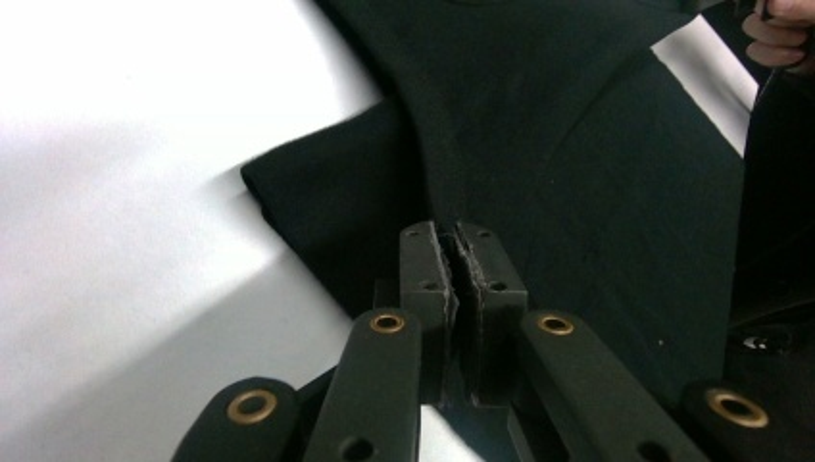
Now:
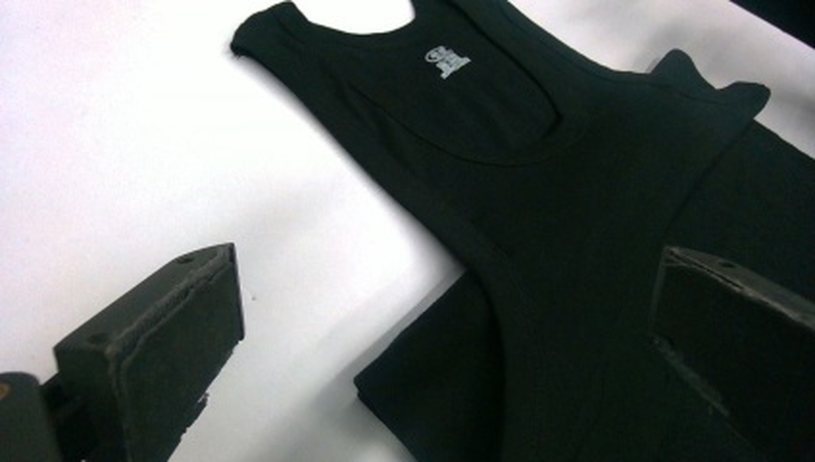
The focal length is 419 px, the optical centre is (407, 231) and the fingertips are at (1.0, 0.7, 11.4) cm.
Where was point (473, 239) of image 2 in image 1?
[394, 45]
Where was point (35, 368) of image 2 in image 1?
out of view
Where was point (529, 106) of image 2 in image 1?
out of view
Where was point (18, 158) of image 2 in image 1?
out of view
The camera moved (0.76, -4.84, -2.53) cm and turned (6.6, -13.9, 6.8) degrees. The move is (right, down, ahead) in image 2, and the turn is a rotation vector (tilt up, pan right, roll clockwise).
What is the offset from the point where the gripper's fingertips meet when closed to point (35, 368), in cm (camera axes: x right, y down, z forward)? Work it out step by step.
Same point in image 1: out of view, so can't triangulate
Depth by eye ~ 13.5 cm
Right of the camera = (x - centre x) * depth / focal length = (35 - 407) * 13.5 / 419 = -12.0 cm
Down from the camera = (y - centre y) * depth / focal length = (368 - 231) * 13.5 / 419 = 4.4 cm
From the fingertips = (right, down, depth) - fingertips = (-12.0, 4.4, 13.5) - (1.0, 0.7, 11.4) = (-13.0, 3.7, 2.1) cm
Between the fingers? no
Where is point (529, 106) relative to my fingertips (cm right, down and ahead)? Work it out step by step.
Same point in image 1: out of view, so can't triangulate
Depth by eye ~ 27.1 cm
Right of the camera = (x - centre x) * depth / focal length = (529 - 407) * 27.1 / 419 = 7.9 cm
Down from the camera = (y - centre y) * depth / focal length = (106 - 231) * 27.1 / 419 = -8.1 cm
From the fingertips = (right, down, depth) - fingertips = (7.9, -8.1, 27.1) - (1.0, 0.7, 11.4) = (6.9, -8.8, 15.7) cm
Between the fingers? no
